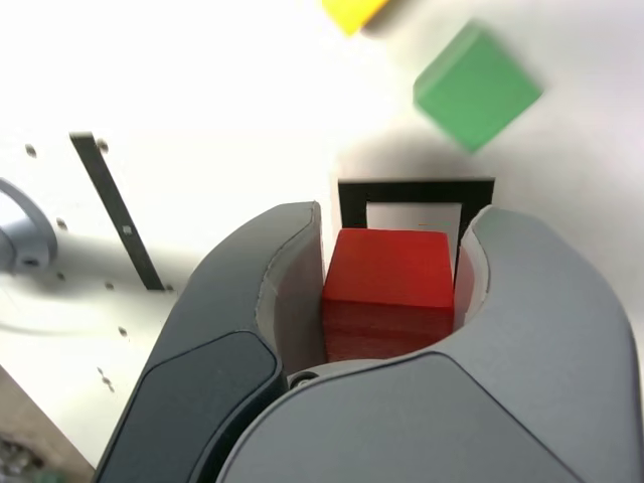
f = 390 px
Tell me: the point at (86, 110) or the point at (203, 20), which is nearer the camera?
The point at (203, 20)
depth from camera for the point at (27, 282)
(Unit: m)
0.392 meters
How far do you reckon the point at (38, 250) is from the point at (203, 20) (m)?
0.253 meters
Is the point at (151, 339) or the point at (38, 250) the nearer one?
The point at (38, 250)
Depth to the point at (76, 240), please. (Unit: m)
0.342 meters
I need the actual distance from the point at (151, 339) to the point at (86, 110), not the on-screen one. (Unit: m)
0.240 meters
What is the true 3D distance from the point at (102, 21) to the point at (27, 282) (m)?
0.289 meters
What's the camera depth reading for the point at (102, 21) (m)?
0.227 meters
